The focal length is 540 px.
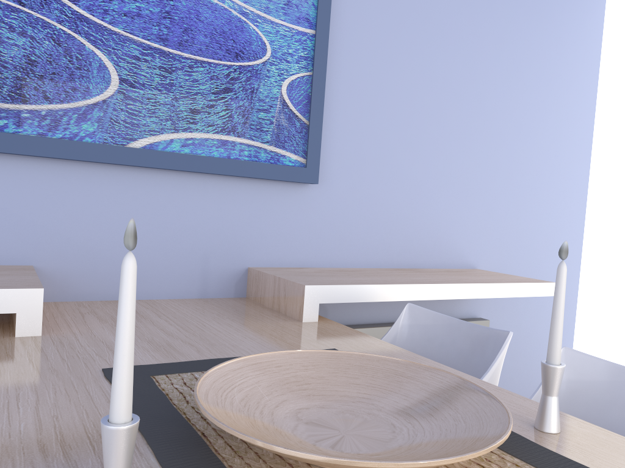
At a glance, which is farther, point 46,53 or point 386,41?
point 386,41

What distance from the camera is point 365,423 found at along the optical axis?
0.92 meters

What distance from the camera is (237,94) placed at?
6.59ft

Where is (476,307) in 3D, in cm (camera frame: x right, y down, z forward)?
(86, 39, 284)

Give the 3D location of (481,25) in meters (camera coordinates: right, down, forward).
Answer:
(0.85, -1.04, 2.70)

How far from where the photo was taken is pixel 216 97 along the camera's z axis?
197 centimetres

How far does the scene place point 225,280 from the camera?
2113 mm

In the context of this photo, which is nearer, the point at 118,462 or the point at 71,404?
the point at 118,462

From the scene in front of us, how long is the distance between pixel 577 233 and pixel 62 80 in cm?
285

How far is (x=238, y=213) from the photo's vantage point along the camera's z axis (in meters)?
2.12

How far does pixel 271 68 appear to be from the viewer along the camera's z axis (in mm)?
2068

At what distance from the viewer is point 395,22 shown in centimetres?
243

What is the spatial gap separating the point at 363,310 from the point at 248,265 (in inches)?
24.4

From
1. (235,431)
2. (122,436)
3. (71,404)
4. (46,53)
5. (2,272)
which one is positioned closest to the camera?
(122,436)

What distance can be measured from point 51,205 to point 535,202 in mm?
2435

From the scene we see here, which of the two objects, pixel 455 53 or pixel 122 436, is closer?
pixel 122 436

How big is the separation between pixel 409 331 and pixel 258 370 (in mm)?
936

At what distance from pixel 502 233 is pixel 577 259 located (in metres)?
0.69

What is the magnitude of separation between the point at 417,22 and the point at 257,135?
1017 millimetres

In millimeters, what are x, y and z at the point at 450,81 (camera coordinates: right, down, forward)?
(671, -739, 2626)

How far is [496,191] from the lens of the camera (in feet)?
9.34

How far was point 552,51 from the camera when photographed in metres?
2.99

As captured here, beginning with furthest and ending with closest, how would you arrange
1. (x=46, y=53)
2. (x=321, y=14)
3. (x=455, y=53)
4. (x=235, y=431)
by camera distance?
(x=455, y=53) > (x=321, y=14) > (x=46, y=53) > (x=235, y=431)
